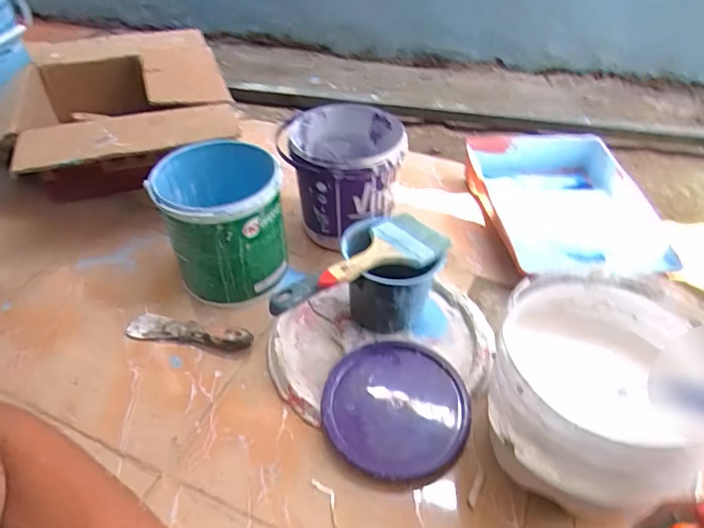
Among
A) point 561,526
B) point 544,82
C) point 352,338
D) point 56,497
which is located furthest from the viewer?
point 544,82

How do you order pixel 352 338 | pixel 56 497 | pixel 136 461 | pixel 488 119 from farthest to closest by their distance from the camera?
pixel 488 119 > pixel 352 338 > pixel 136 461 > pixel 56 497

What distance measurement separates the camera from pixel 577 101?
135.3cm

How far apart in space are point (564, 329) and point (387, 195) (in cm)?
34.6

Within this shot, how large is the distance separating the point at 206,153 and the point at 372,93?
702 mm

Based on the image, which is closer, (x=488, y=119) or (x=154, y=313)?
(x=154, y=313)

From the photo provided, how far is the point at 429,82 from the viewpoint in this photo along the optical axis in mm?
1476

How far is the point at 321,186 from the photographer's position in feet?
2.615

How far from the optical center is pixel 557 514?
56.1cm

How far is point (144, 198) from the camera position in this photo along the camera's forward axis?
983mm

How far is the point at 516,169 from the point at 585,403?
595mm

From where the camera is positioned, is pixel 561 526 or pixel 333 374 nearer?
pixel 561 526

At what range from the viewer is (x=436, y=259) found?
68.0 cm

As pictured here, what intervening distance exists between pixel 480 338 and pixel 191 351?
1.370 ft

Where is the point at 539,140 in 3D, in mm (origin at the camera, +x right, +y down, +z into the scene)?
(373, -245, 1011)

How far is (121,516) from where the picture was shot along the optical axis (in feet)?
1.330

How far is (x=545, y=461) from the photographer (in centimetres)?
50.1

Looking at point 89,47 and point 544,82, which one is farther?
point 544,82

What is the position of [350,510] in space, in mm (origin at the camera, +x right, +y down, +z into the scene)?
(-2, 278, 575)

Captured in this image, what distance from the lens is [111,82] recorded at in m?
1.095

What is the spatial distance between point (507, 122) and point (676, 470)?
2.893 feet

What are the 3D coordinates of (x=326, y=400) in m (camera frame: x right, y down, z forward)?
(-0.033, 0.171, 0.642)

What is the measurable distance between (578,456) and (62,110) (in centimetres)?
120.3
